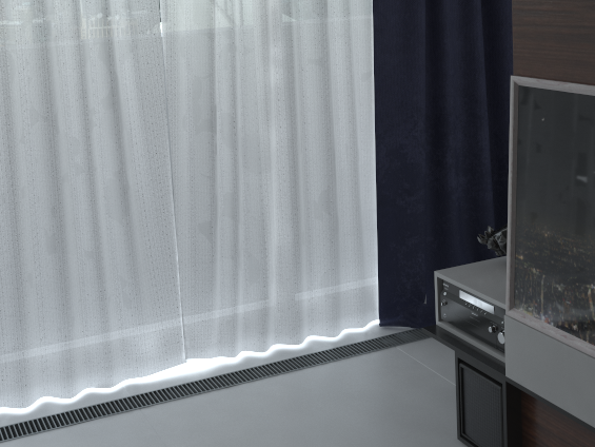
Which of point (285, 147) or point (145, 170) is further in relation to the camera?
point (285, 147)

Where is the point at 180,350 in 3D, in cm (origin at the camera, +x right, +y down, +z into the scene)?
(-46, 49, 372)

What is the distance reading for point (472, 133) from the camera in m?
4.09

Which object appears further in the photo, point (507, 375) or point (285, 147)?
point (285, 147)

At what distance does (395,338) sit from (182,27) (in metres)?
1.56

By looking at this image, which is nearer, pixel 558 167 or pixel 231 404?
pixel 558 167

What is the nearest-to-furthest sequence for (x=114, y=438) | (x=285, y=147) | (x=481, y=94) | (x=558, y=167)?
(x=558, y=167), (x=114, y=438), (x=285, y=147), (x=481, y=94)

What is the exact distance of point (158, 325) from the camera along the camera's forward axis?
12.0ft

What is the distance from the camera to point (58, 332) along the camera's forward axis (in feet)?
11.4

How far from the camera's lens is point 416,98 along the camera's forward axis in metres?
3.90

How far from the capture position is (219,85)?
3579 mm

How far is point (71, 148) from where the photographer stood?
3373mm

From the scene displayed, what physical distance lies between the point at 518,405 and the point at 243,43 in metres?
1.64

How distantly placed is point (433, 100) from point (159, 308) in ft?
4.77

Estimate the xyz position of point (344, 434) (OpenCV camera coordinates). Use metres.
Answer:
(0.15, 0.69, 3.24)

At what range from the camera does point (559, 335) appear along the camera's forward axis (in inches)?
104

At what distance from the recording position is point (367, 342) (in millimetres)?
3969

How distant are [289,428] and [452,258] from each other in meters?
1.27

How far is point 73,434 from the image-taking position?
10.8 feet

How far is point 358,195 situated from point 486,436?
1.21m

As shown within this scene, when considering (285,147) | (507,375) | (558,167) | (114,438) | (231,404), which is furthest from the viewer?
(285,147)

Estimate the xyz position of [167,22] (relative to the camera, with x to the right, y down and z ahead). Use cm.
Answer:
(-48, -74, 338)

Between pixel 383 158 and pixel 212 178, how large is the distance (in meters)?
0.79
